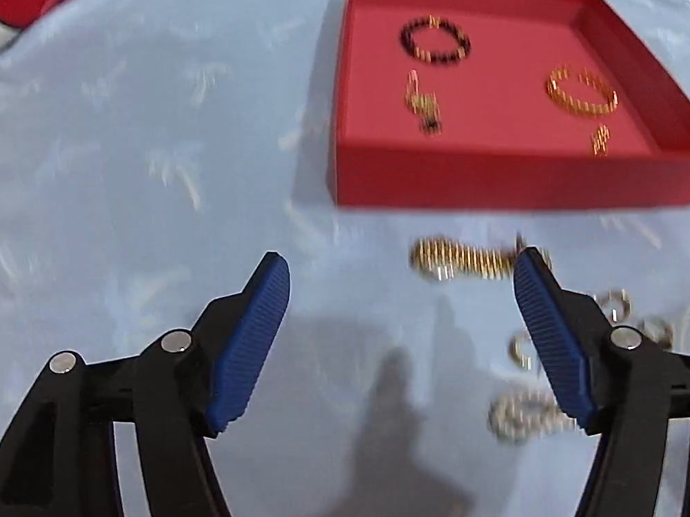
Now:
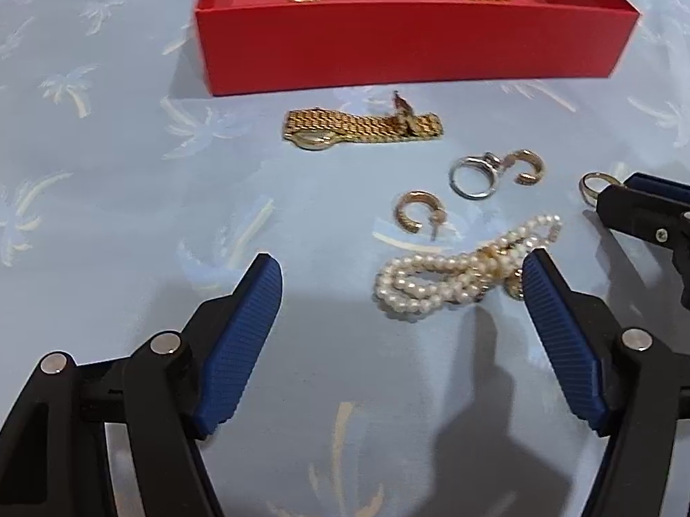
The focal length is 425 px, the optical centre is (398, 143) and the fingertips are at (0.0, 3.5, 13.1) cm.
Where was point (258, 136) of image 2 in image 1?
[384, 259]
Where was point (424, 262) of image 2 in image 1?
[533, 397]
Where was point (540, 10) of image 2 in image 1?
[639, 160]
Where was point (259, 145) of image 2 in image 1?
[386, 269]
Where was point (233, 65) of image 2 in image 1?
[362, 183]
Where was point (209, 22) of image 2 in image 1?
[353, 150]
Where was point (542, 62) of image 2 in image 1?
[636, 196]
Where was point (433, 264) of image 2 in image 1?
[537, 398]
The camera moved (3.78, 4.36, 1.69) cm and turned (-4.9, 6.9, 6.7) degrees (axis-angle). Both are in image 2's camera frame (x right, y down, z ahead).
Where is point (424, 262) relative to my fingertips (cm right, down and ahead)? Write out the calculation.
In image 1: (533, 397)
Lens distortion: too large to triangulate
Depth by eye ≈ 14.0 cm
Right of the camera = (x − centre x) × depth / focal length = (424 − 398) × 14.0 / 425 = 0.9 cm
Down from the camera = (y − centre y) × depth / focal length = (262 − 143) × 14.0 / 425 = 3.9 cm
From the fingertips = (right, down, depth) − fingertips = (0.9, 3.9, 14.0) − (0.0, 3.5, 13.1) = (0.9, 0.4, 0.9) cm
Between the fingers? maybe
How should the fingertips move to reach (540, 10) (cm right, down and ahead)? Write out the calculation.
In image 1: (639, 160)
Lens distortion: too large to triangulate
Depth by eye ≈ 20.0 cm
Right of the camera ≈ 7.2 cm
Down from the camera ≈ -6.8 cm
From the fingertips = (right, down, depth) − fingertips = (7.2, -6.8, 20.0) − (0.0, 3.5, 13.1) = (7.2, -10.3, 6.9) cm
Between the fingers? no
